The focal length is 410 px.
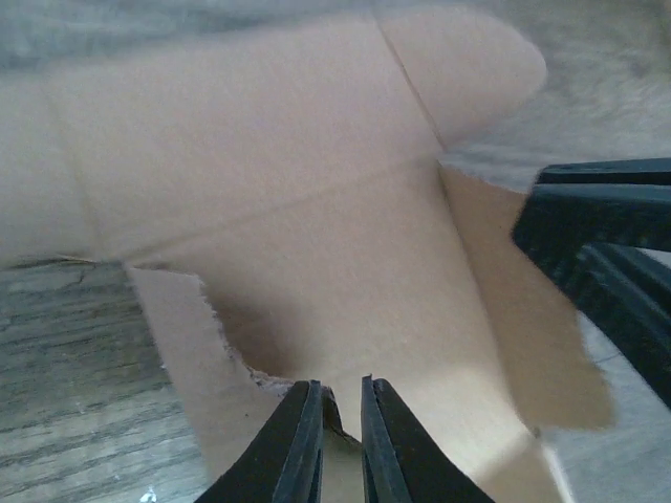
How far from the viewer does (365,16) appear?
0.752ft

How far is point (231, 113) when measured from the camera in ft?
0.619

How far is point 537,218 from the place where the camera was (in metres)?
0.093

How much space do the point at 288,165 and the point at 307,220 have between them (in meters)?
0.028

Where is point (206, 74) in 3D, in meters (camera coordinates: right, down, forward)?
(-0.061, -0.083, 0.187)

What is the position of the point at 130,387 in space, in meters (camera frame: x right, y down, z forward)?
(-0.079, 0.050, 0.153)

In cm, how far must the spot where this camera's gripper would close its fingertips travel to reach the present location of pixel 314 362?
8.9

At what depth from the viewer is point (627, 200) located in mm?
79

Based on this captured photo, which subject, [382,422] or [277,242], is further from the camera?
[277,242]

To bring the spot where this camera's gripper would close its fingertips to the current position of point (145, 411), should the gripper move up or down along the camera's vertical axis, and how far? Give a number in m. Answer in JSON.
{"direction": "down", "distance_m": 0.024}

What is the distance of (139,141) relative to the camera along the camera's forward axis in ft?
0.560

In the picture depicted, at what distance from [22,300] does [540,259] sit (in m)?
0.169

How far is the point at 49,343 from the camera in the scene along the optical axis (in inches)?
5.75

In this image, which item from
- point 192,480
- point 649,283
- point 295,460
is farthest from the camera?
point 192,480

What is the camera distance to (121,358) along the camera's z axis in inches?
6.05

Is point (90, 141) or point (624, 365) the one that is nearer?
point (90, 141)

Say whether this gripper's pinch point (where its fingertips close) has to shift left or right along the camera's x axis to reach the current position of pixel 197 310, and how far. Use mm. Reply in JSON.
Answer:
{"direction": "left", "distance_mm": 59}

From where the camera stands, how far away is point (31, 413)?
0.141 meters

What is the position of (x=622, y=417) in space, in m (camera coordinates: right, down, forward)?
(0.173, 0.100, 0.249)

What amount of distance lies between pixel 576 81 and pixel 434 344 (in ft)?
0.736

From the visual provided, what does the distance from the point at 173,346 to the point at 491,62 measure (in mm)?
249

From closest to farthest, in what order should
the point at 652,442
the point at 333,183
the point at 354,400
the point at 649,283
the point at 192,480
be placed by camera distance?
the point at 649,283 < the point at 192,480 < the point at 354,400 < the point at 333,183 < the point at 652,442

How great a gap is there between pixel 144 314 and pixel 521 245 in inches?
5.41

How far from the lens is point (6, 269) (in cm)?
14.5

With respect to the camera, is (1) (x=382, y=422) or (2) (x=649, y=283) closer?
(1) (x=382, y=422)

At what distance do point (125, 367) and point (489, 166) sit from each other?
0.215 meters

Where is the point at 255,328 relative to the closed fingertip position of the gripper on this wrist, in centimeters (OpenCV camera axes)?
(-3.7, -0.3, 8.1)
